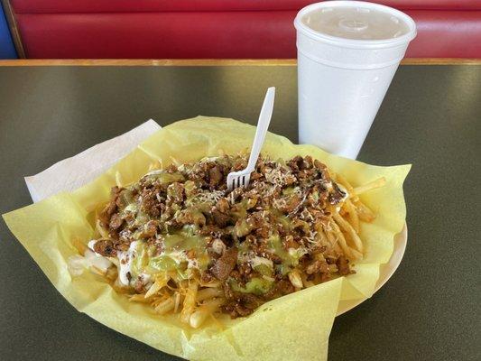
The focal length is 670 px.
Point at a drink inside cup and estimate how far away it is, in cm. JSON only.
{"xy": [356, 23], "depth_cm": 68.4}
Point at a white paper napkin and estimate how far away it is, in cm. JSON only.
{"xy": [87, 162], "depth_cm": 75.5}
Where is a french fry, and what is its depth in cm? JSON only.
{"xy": [349, 231], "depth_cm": 65.0}
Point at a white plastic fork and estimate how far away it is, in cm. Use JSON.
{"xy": [256, 143], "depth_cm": 63.5}
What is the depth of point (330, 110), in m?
0.71
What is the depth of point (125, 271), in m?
0.61
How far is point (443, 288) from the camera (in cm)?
62.4
